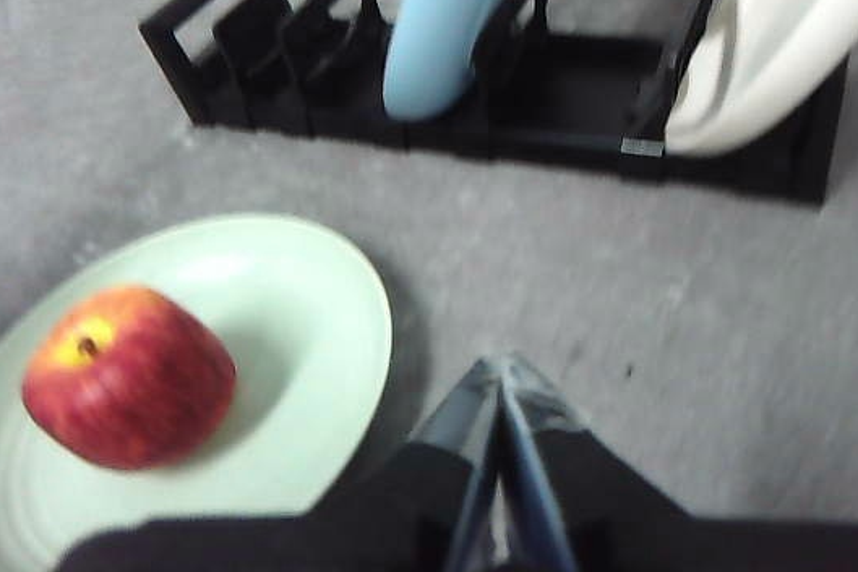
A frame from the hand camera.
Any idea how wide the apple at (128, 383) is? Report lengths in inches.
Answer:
The apple at (128, 383) measures 2.9 in across.
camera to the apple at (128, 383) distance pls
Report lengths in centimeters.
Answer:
The apple at (128, 383) sits 27.0 cm from the camera.
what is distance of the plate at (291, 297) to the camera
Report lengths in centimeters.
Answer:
The camera is separated from the plate at (291, 297) by 36.7 cm.
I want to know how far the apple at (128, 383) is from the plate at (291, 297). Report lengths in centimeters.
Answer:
In the real scene, the apple at (128, 383) and the plate at (291, 297) are separated by 10.5 cm, point to point.
